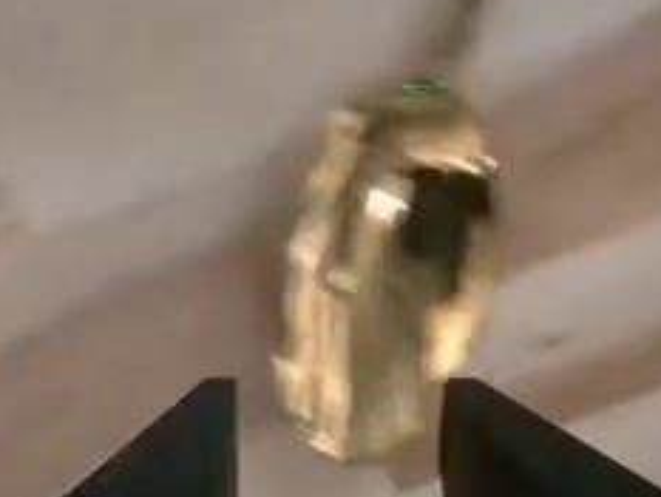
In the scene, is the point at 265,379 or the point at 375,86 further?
the point at 265,379

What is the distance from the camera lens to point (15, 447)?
0.566ft

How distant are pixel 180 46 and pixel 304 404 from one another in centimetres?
6.3

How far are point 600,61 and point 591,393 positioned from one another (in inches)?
3.01

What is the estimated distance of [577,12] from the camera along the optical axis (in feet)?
0.546

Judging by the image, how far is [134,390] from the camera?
0.573ft

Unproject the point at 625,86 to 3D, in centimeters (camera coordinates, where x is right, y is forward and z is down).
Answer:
(5.5, 17.6, -3.0)

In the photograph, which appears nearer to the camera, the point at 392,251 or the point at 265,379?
the point at 392,251

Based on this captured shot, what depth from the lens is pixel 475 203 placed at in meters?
0.156

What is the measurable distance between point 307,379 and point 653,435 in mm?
105

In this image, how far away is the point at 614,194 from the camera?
0.611 ft

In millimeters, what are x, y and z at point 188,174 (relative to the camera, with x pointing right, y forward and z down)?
(-25, 159, -13)

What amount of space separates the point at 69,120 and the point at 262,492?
91 millimetres

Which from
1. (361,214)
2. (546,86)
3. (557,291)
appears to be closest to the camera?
(361,214)

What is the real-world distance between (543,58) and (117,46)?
2.98 inches

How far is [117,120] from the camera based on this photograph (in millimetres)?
151

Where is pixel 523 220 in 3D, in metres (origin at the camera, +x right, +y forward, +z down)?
(0.037, 0.182, -0.005)

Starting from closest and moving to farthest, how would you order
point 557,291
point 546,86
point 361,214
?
point 361,214, point 546,86, point 557,291

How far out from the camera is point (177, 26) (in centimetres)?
14.8

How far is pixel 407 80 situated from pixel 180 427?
92 millimetres

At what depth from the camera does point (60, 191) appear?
154mm

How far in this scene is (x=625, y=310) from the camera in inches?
7.90
